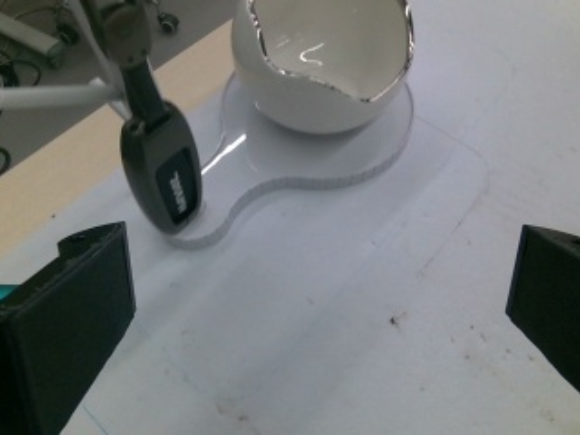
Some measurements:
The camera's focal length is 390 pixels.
- What depth does the camera see the surface at (464, 243) at?
- Approximately 11.6 in
- What depth does the camera see the surface at (361, 352) at?
- Approximately 10.1 in
- What depth does the camera see the surface at (513, 236) at?
- Approximately 11.7 in
- What depth does the camera see the surface at (519, 341) at?
- Approximately 10.2 in
- What depth does the camera see the surface at (468, 376) at?
- Approximately 9.8 in
- What depth does the camera see the surface at (214, 104) at?
- Approximately 13.6 in
- Give the 3D distance separating the surface at (468, 376) and the surface at (214, 104).
- Approximately 11.2 in
